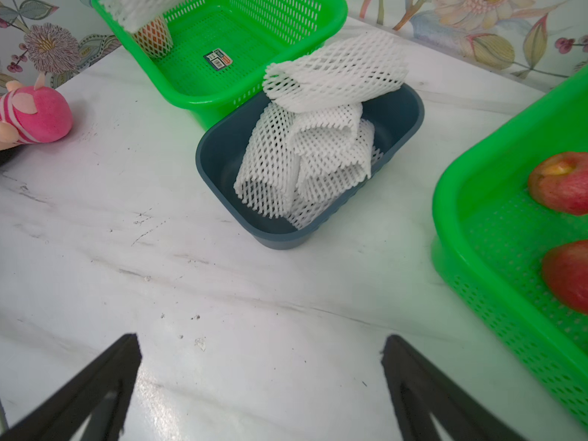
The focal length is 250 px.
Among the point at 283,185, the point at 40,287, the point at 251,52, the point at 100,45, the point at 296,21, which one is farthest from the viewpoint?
the point at 100,45

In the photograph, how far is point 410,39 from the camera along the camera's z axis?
19.04 inches

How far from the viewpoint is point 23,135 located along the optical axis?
316mm

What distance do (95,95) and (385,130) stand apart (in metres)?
0.491

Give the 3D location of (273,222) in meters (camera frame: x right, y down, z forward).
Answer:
(-0.027, 0.002, 0.299)

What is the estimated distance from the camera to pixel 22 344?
0.796ft

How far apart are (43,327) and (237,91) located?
0.330 meters

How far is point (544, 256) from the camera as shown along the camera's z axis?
0.949 feet

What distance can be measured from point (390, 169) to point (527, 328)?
0.202 metres

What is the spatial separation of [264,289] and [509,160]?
0.268 metres

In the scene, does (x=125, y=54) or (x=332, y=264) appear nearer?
(x=332, y=264)

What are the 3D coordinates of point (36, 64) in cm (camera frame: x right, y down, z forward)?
(-50.4, -28.4, 41.5)

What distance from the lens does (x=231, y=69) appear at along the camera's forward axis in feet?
1.374

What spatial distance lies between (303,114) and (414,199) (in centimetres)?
16.7

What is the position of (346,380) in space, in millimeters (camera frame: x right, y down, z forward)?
(46, 136, 244)

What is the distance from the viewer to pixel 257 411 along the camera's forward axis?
0.757ft

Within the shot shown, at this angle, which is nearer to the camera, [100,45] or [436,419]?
[436,419]

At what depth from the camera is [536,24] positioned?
37.6 cm

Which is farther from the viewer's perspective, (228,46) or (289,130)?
(228,46)

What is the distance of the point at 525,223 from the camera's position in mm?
304

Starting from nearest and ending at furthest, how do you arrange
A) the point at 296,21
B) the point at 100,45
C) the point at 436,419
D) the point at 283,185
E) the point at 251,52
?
the point at 436,419, the point at 283,185, the point at 296,21, the point at 251,52, the point at 100,45

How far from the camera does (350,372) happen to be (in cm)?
24.7

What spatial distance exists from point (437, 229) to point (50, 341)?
0.392 metres
